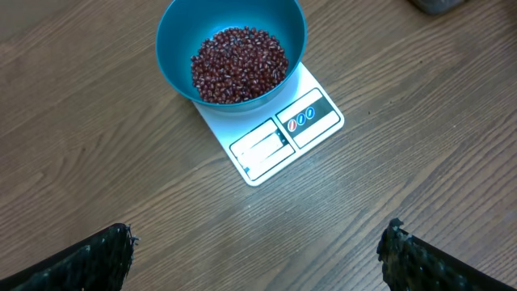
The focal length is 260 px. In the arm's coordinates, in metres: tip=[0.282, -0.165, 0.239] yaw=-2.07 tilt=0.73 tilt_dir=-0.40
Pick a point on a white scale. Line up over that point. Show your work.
White scale: pixel (268, 134)
Spot straight below the gripper: (275, 224)
Gap right in the picture ≈ -0.008 m
Gap up in the picture ≈ 0.113 m
Picture right, in the arm's axes = (cos(yaw), sin(yaw)) = (cos(-2.07), sin(-2.07)) = (-0.479, -0.878)
Picture up, in the arm's axes = (-sin(yaw), cos(yaw)) = (0.878, -0.479)
Move = gap right × picture right + gap up × picture up = -0.008 × (-0.479, -0.878) + 0.113 × (0.878, -0.479) = (0.103, -0.047) m
New position = tip + move = (0.282, -0.165) + (0.103, -0.047) = (0.385, -0.212) m
Distance to move = √(0.103² + (-0.047)²) = 0.113 m
Lined up to begin with (within 0.02 m)? 0.113 ≥ 0.02, so no
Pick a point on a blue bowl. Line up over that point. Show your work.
Blue bowl: pixel (195, 18)
Spot straight below the gripper: (275, 224)
Gap right in the picture ≈ -0.099 m
Gap up in the picture ≈ 0.251 m
Picture right, in the arm's axes = (cos(yaw), sin(yaw)) = (cos(-2.07), sin(-2.07)) = (-0.479, -0.878)
Picture up, in the arm's axes = (-sin(yaw), cos(yaw)) = (0.878, -0.479)
Move = gap right × picture right + gap up × picture up = -0.099 × (-0.479, -0.878) + 0.251 × (0.878, -0.479) = (0.268, -0.033) m
New position = tip + move = (0.282, -0.165) + (0.268, -0.033) = (0.550, -0.198) m
Distance to move = √(0.268² + (-0.033)²) = 0.270 m
Lined up to begin with (within 0.02 m)? 0.270 ≥ 0.02, so no
